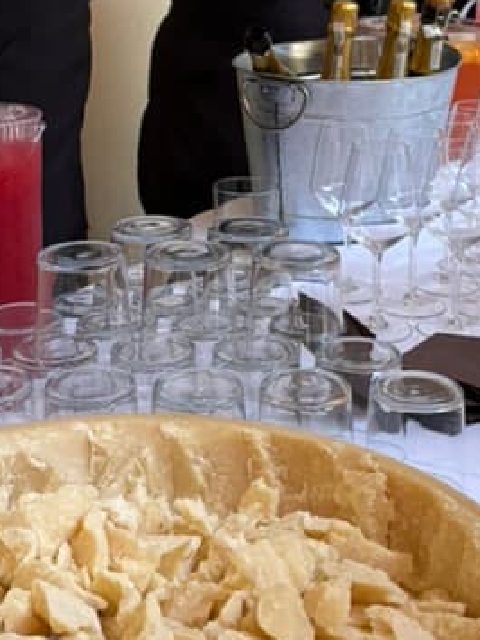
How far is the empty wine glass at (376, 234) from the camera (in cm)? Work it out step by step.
Edge pixels: (385, 136), (379, 319)
Physical span ~ 18.1 cm
Apparent span = sqrt((385 - 379)**2 + (319 - 136)**2) = 183 px
Focal length ~ 1310 px
Depth = focal length * physical span / apparent span = 1310 * 18.1 / 183 = 129.6 cm
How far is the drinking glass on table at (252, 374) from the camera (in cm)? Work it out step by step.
Edge pixels: (298, 344), (245, 415)
Physical span ~ 6.9 cm
Apparent span = sqrt((298 - 245)**2 + (415 - 344)**2) = 89 px
Depth = focal length * physical span / apparent span = 1310 * 6.9 / 89 = 101.6 cm
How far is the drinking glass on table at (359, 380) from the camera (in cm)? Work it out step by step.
Edge pixels: (358, 336), (358, 433)
Physical span ~ 7.6 cm
Apparent span = 433 - 336 = 97 px
Depth = focal length * physical span / apparent span = 1310 * 7.6 / 97 = 102.6 cm
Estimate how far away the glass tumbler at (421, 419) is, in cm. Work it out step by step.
Edge pixels: (417, 370), (417, 469)
Physical span ~ 7.4 cm
Apparent span = 469 - 370 = 99 px
Depth = focal length * physical span / apparent span = 1310 * 7.4 / 99 = 97.9 cm
